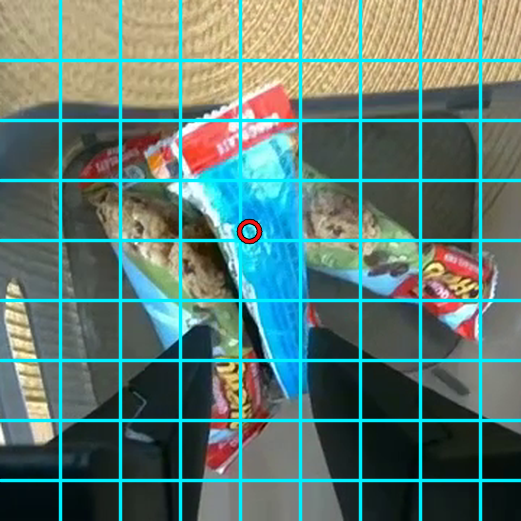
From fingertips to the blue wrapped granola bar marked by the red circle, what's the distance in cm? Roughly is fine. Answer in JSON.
{"result_cm": 4}

